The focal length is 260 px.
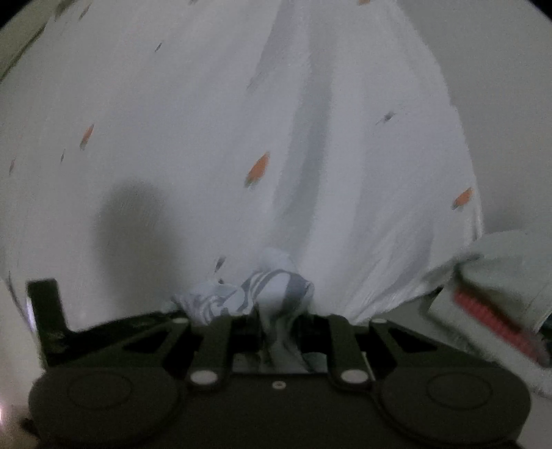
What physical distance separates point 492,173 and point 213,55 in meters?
0.74

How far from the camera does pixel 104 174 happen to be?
51.0 centimetres

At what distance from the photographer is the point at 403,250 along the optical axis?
1.791 ft

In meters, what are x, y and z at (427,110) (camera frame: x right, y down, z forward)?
(0.365, -0.323, 0.514)

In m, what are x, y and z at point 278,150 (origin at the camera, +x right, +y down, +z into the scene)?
(-0.008, -0.176, 0.494)

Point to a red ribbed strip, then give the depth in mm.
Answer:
(486,315), 334 mm

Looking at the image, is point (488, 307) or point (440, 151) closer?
point (488, 307)

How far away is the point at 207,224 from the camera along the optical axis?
1.699 feet

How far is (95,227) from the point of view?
53.7 centimetres

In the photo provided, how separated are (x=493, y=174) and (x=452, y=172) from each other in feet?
0.41

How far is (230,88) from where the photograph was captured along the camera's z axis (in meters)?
0.47

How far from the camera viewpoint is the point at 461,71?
42.8cm

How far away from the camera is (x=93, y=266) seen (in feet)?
1.83

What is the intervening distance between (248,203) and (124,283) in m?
0.38

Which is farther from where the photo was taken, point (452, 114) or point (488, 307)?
point (452, 114)

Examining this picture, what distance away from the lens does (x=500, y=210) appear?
0.49m

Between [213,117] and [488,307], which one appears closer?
[488,307]

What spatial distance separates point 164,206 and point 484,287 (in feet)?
2.17
